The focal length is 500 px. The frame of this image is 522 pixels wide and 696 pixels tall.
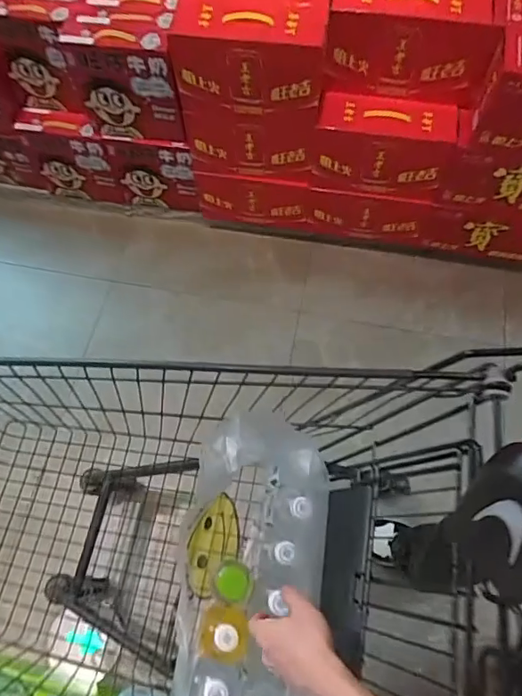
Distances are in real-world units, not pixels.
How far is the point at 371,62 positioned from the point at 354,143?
0.170 meters

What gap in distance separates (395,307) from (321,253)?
28.8 cm

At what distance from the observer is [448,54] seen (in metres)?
1.098

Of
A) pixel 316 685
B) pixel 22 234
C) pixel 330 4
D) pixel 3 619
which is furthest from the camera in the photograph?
pixel 22 234

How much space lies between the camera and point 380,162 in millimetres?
1240

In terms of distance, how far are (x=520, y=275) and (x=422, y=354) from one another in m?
0.390

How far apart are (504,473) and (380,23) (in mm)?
1070

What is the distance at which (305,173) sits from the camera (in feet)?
4.324

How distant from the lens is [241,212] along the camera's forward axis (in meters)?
1.504

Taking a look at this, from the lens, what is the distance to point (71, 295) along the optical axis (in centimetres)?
152.4

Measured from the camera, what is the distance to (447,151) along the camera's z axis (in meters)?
1.166

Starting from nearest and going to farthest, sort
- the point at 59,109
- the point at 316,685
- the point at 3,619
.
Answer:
the point at 316,685 < the point at 3,619 < the point at 59,109

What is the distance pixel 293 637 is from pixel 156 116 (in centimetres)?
118.9

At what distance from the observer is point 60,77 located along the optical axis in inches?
50.01

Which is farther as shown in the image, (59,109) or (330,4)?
(59,109)

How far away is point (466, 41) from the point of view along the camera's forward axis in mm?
1075

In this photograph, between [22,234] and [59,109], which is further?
[22,234]

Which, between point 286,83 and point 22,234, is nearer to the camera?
point 286,83

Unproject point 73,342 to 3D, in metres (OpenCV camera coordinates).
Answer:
(-0.585, -0.017, 1.556)

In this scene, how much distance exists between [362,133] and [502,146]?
0.313 m

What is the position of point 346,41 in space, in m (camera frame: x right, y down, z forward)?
(0.185, -0.668, 1.090)

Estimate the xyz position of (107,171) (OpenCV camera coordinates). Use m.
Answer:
(-0.444, -0.510, 1.441)

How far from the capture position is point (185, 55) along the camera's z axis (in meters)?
1.064
